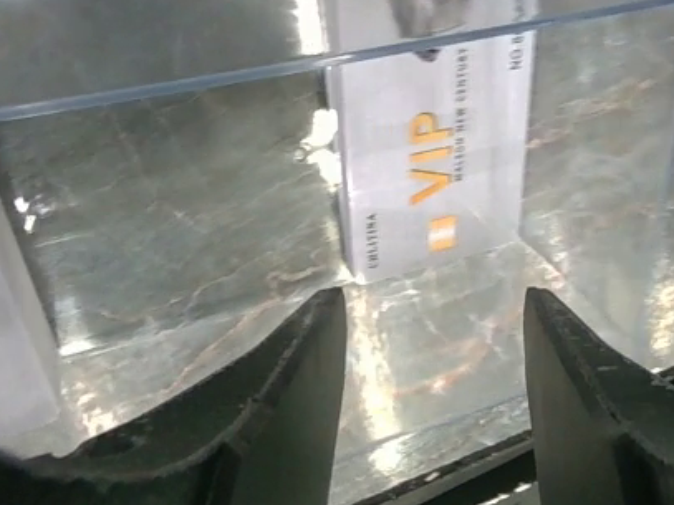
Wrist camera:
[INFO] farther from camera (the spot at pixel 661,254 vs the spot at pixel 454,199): The spot at pixel 661,254
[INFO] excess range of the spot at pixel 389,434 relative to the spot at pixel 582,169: 37 mm
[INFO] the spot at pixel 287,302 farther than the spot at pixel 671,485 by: 160 mm
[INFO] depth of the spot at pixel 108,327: 198 mm
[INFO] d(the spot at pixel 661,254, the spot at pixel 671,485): 229 mm
